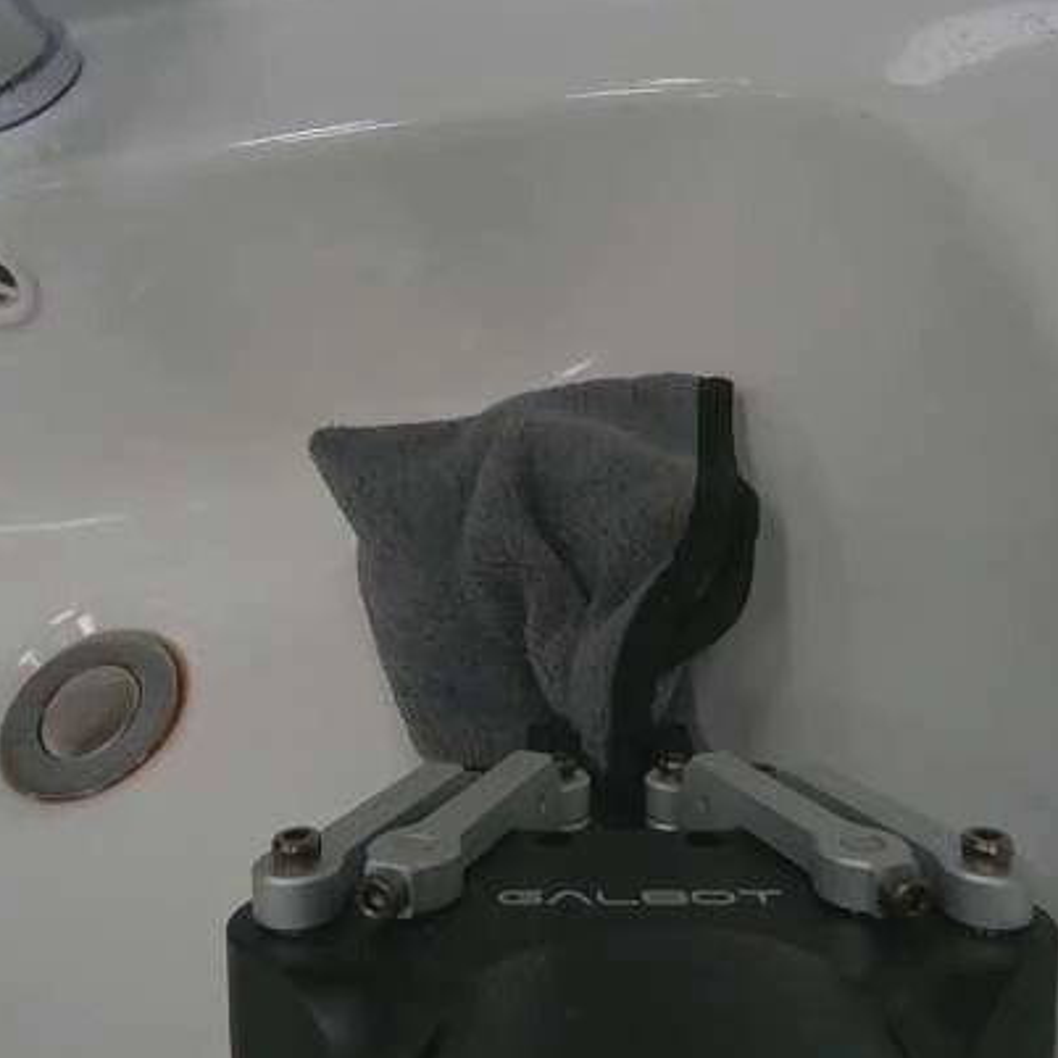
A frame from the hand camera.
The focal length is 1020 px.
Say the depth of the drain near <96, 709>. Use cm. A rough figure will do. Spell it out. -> Thirty-two centimetres
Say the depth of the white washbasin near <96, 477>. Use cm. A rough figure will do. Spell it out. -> Thirty-three centimetres
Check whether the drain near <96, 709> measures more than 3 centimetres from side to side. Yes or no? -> Yes
